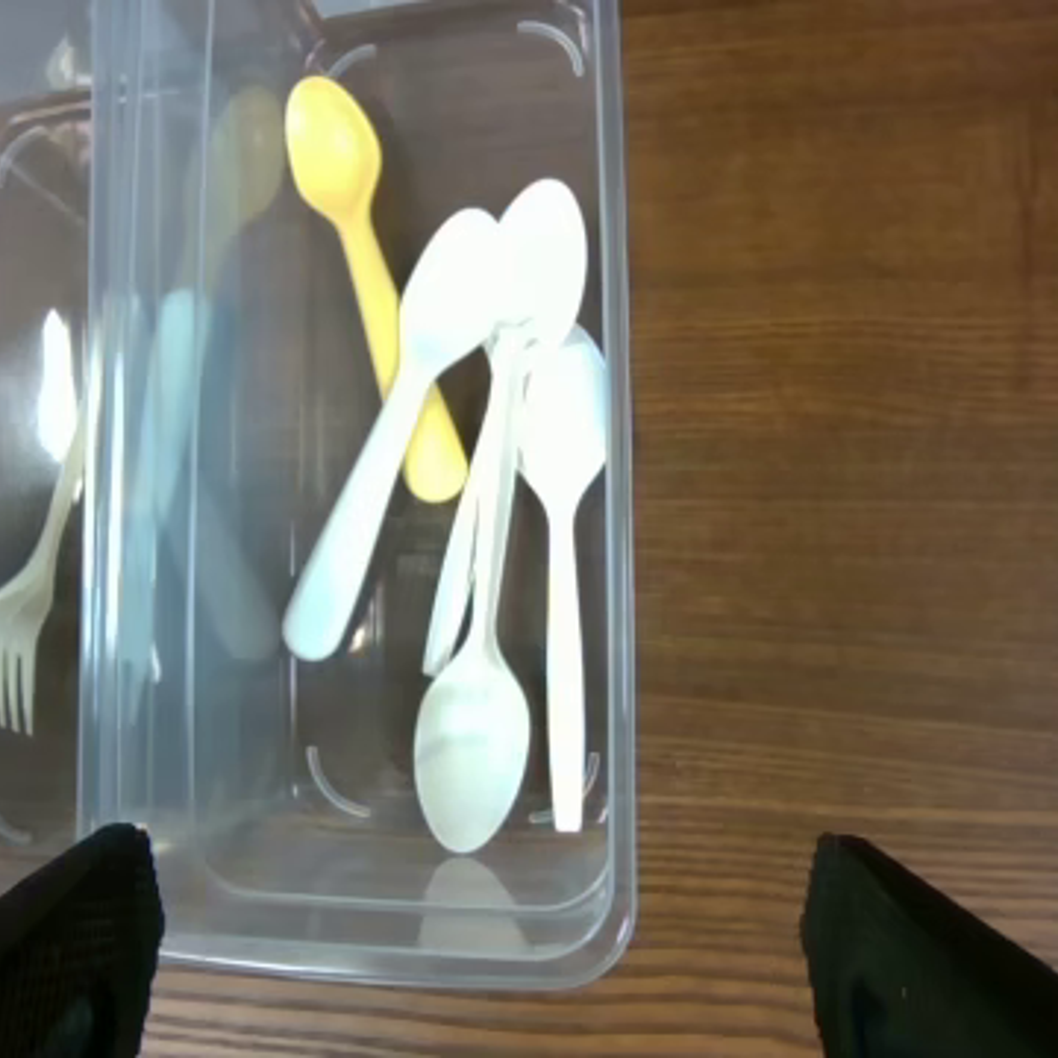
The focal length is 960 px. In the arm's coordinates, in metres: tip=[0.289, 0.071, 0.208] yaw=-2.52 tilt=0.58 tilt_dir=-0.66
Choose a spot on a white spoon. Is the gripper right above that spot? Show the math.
White spoon: pixel (451, 298)
Going straight down, the gripper lands at: (604, 720)
Offset right in the picture ≈ -0.048 m
Offset up in the picture ≈ 0.136 m
Picture right, in the arm's axes = (cos(yaw), sin(yaw)) = (cos(-2.52), sin(-2.52)) = (-0.813, -0.582)
Picture up, in the arm's axes = (-sin(yaw), cos(yaw)) = (0.582, -0.813)
Move = offset right × picture right + offset up × picture up = -0.048 × (-0.813, -0.582) + 0.136 × (0.582, -0.813) = (0.118, -0.083) m
Goal = tip + move = (0.289, 0.071) + (0.118, -0.083) = (0.407, -0.012) m
Distance to move = √(0.118² + (-0.083)²) = 0.144 m
Lined up (within 0.02 m)? 0.144 ≥ 0.02, so no
